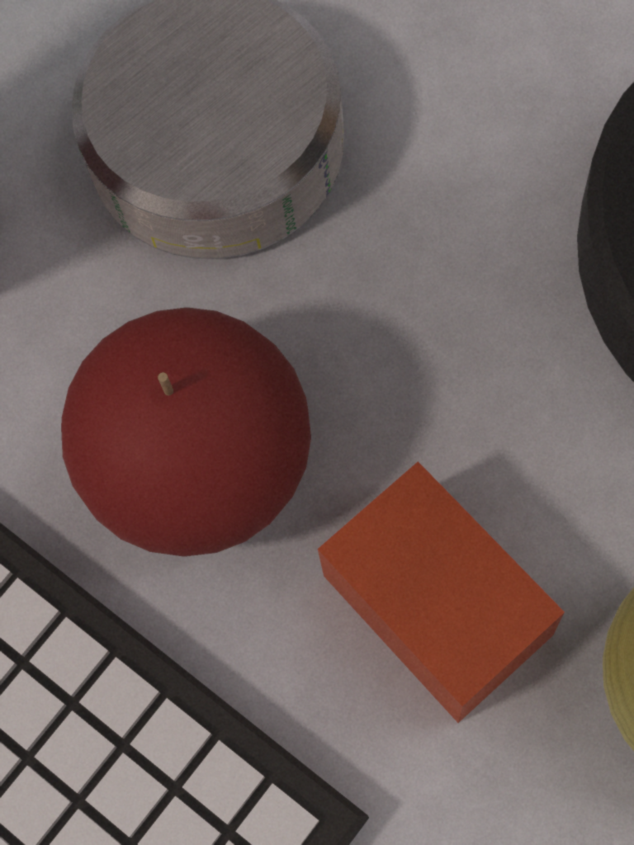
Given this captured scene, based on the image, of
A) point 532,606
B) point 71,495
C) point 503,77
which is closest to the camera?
point 532,606

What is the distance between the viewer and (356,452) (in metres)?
0.44

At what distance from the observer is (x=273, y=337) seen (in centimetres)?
45.3

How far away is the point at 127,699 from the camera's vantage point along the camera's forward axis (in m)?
0.40

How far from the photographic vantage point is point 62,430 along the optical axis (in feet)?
1.31

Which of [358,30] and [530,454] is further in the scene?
[358,30]

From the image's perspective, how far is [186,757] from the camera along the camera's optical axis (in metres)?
0.39

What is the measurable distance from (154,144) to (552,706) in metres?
0.21

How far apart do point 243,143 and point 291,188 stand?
0.066 feet

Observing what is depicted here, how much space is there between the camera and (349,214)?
46.6 centimetres

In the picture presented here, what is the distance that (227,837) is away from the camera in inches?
15.30

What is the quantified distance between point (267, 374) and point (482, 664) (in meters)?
0.10

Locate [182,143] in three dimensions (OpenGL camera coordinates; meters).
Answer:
(-0.042, 0.086, -0.439)

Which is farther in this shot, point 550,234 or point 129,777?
point 550,234

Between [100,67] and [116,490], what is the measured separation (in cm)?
14.8

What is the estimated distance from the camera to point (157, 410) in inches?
14.83

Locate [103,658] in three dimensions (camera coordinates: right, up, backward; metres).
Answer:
(-0.061, -0.067, -0.406)
